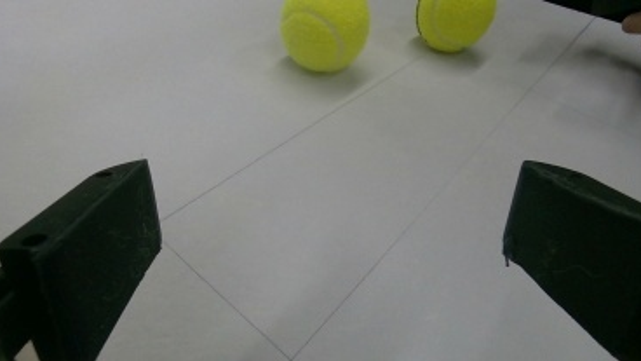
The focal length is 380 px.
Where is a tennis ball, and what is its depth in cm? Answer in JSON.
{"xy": [324, 25], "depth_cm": 25.3}
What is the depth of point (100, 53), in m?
0.278
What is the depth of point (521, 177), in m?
0.088
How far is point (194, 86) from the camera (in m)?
0.265
